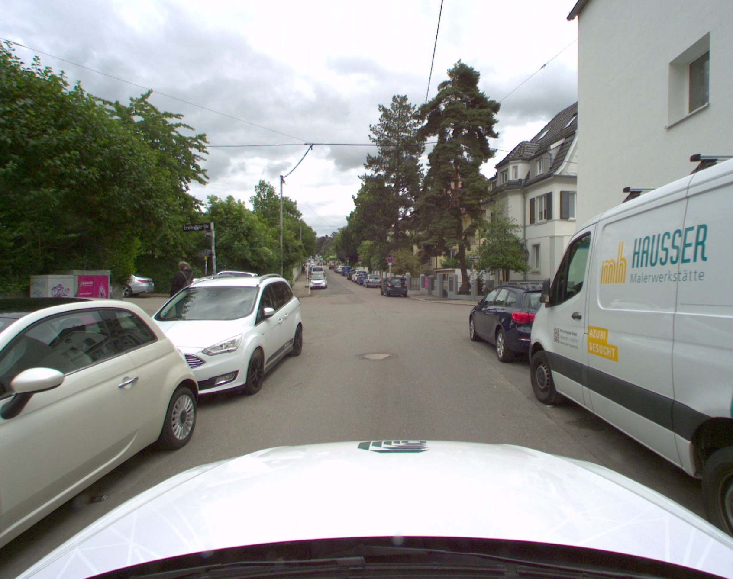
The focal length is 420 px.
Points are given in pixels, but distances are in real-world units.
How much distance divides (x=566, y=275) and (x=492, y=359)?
12.9ft

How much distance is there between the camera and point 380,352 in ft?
29.3

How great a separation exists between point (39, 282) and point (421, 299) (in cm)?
2351

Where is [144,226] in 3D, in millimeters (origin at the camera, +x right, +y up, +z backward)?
(-5047, 1444, -9891)

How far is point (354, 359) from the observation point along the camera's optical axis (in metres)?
8.17

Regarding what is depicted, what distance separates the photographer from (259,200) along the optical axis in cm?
6679

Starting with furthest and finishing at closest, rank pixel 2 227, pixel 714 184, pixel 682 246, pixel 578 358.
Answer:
1. pixel 2 227
2. pixel 578 358
3. pixel 682 246
4. pixel 714 184

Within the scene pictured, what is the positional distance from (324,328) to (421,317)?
16.6ft

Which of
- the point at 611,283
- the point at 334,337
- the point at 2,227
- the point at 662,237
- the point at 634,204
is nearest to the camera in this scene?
the point at 662,237

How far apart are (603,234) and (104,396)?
4334 millimetres

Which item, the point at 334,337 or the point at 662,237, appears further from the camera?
the point at 334,337

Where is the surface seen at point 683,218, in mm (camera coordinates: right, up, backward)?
(2133, 469, -2702)

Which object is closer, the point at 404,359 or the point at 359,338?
the point at 404,359

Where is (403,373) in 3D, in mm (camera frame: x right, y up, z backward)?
(644, -1369, -6990)

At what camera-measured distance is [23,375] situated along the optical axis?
2.49 meters

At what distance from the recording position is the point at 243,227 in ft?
90.7

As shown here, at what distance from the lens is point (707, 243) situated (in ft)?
8.03

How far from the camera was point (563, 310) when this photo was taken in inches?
181

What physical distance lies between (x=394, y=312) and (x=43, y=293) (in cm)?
1287

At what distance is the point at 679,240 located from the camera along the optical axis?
2696 mm

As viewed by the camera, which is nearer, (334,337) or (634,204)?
(634,204)

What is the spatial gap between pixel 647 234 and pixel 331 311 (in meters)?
15.7

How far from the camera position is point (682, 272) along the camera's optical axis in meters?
2.65
